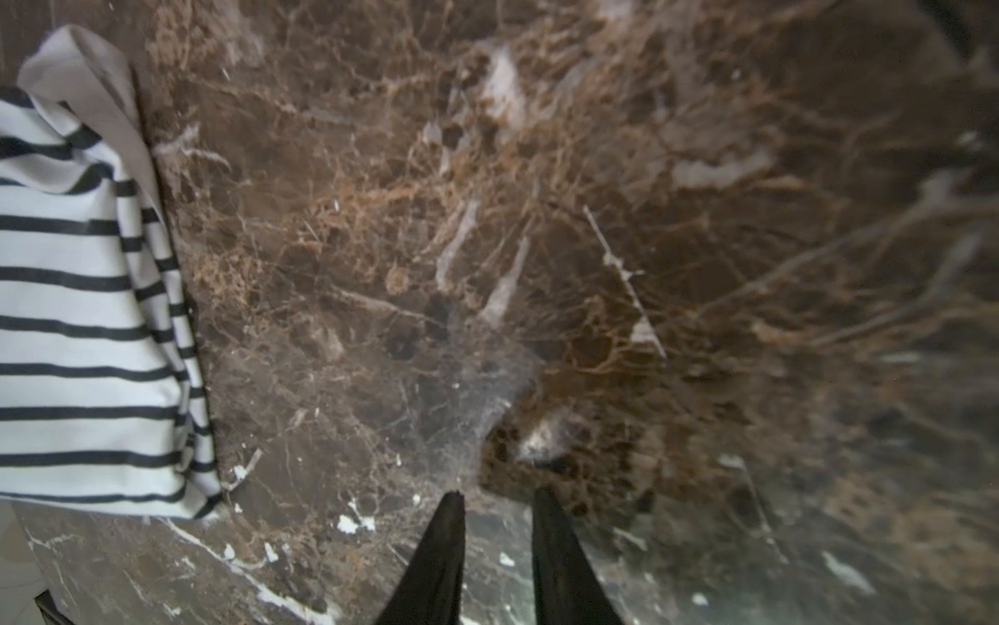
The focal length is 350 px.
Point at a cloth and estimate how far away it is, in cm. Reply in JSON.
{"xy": [105, 428], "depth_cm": 15.2}
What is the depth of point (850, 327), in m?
0.063
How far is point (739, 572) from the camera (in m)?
0.080
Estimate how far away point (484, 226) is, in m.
0.086
